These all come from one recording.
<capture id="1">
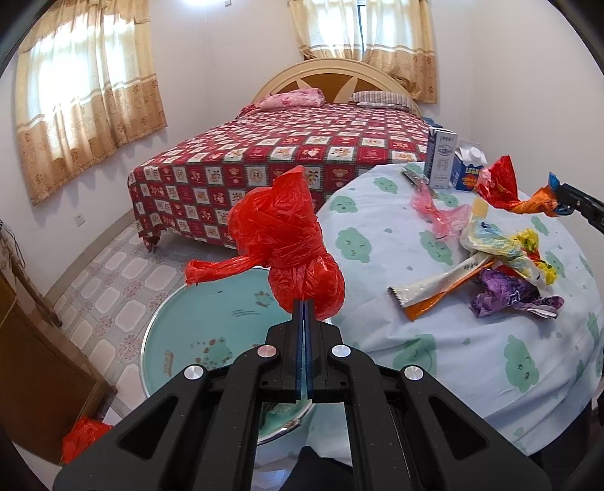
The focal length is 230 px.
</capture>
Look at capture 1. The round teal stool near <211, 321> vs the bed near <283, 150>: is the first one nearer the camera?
yes
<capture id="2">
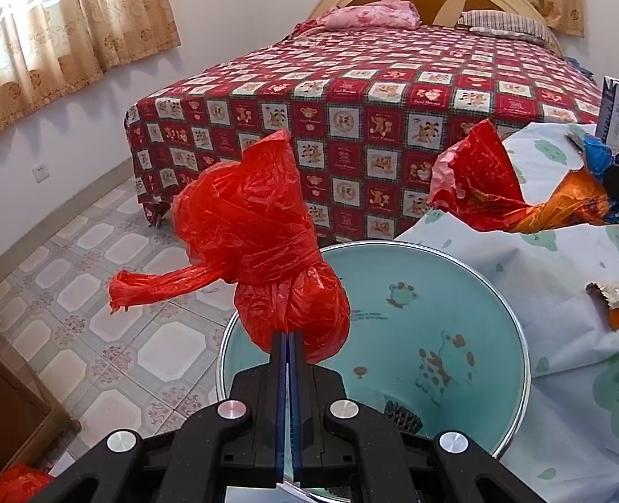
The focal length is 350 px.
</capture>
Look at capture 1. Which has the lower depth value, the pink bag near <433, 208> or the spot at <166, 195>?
the pink bag near <433, 208>
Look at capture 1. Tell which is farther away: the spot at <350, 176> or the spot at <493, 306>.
the spot at <350, 176>
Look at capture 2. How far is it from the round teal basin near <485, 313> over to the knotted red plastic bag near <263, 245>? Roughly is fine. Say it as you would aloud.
nine inches
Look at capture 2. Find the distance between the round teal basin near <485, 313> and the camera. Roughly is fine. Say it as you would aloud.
ten inches
